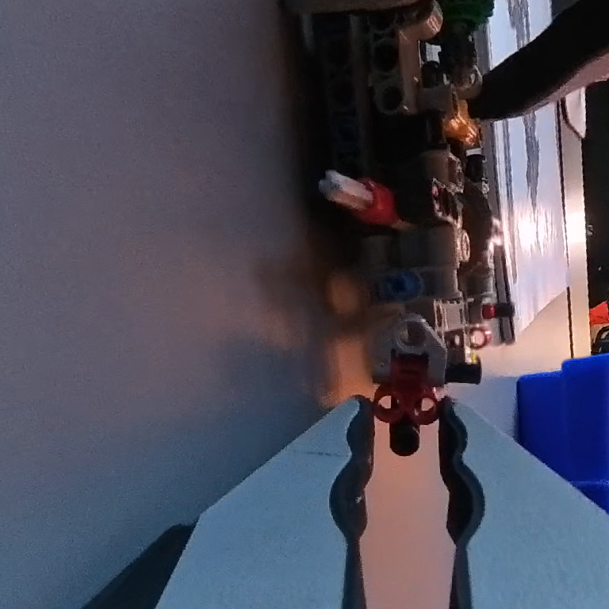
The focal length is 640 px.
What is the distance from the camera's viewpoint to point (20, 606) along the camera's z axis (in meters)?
0.077

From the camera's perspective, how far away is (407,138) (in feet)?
0.507

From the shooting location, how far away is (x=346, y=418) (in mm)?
121

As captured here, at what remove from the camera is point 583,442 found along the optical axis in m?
0.293

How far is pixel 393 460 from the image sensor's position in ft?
0.587

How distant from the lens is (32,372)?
86 millimetres

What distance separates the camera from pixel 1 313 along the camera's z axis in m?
0.084
